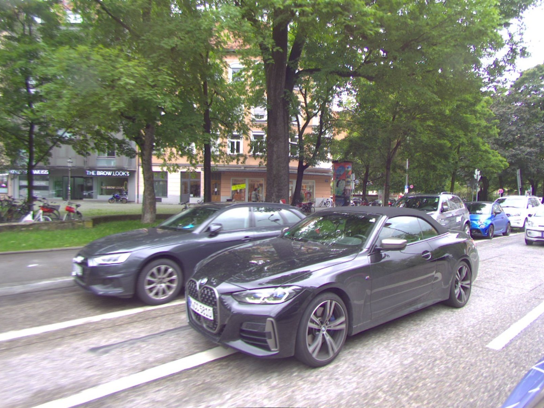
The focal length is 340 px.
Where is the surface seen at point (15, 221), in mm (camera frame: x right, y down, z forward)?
(-9940, 661, 13074)

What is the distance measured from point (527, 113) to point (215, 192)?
113 ft

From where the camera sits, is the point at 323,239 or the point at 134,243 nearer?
the point at 134,243

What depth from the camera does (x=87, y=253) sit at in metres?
4.80

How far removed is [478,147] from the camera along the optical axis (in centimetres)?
2371

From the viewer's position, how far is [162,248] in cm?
485

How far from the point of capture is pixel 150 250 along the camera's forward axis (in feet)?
15.4

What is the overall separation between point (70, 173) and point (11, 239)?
31.0 m

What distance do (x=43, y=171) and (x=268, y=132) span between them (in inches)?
1239

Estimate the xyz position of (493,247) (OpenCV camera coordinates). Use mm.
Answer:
(7129, 1342, 10851)

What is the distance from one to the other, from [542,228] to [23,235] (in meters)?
16.2

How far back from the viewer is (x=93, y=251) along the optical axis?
4.83 m

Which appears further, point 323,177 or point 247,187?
point 323,177

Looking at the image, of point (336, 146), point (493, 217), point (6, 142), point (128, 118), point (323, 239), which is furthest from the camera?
point (336, 146)

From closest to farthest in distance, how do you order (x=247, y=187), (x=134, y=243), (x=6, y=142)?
(x=134, y=243) → (x=6, y=142) → (x=247, y=187)

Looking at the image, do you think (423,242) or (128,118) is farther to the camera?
(128,118)

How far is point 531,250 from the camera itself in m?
10.2

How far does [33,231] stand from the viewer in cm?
1058

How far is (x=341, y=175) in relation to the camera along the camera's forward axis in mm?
25048

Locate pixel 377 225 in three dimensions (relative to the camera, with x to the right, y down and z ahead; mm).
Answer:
(1251, 250, 3987)

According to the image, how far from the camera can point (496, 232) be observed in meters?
13.5

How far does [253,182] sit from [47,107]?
26428 mm

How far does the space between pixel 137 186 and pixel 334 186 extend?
69.7ft
